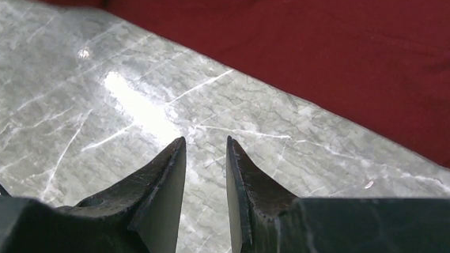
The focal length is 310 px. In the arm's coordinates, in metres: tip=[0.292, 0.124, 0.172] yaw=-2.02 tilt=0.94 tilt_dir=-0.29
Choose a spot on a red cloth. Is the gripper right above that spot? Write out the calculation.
Red cloth: at (340, 12)
Where the gripper would land: (246, 134)
Error right in the picture ≈ 0.089 m
Error up in the picture ≈ 0.114 m
Picture right, in the arm's axes = (cos(yaw), sin(yaw)) = (cos(-2.02), sin(-2.02)) = (-0.434, -0.901)
Picture up, in the arm's axes = (-sin(yaw), cos(yaw)) = (0.901, -0.434)
Move = error right × picture right + error up × picture up = 0.089 × (-0.434, -0.901) + 0.114 × (0.901, -0.434) = (0.064, -0.130) m
New position = tip + move = (0.292, 0.124) + (0.064, -0.130) = (0.356, -0.006) m
Distance to move = √(0.064² + (-0.130)²) = 0.145 m
Lined up (within 0.02 m)? 0.145 ≥ 0.02, so no
